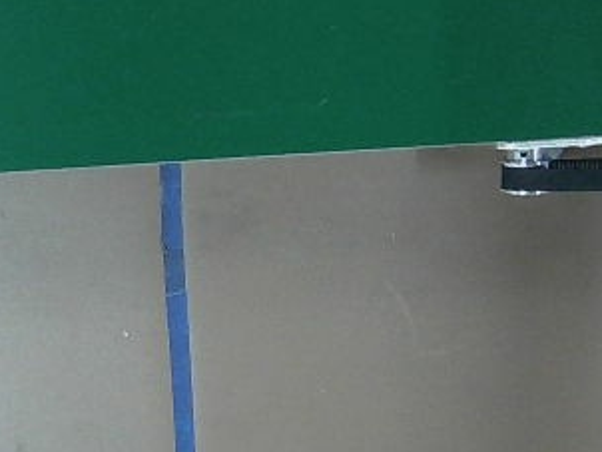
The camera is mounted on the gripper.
From the surface at (234, 122) to the surface at (278, 148) it is 20 mm.
The photo places the surface at (96, 383) at a depth of 449 mm.
The range from the camera to the surface at (156, 14) is 351 mm.
Of the surface at (425, 305) and the surface at (278, 148), the one with the larger depth is the surface at (425, 305).
The Euclidean distance from the surface at (425, 305) to the surface at (156, 14) measures 201 mm.
